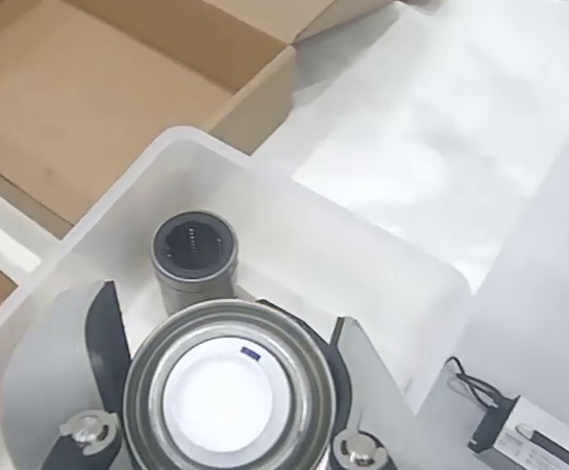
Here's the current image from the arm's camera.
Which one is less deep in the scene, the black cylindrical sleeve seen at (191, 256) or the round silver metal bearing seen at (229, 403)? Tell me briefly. The round silver metal bearing is closest.
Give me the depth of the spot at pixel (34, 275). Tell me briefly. Somewhere near 24.7 cm.
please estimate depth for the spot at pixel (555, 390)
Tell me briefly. I'd say 109.5 cm.
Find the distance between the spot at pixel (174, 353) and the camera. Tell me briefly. It's 10.7 cm away.
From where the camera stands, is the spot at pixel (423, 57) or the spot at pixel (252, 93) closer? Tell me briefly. The spot at pixel (252, 93) is closer.
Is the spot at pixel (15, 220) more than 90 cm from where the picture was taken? nope
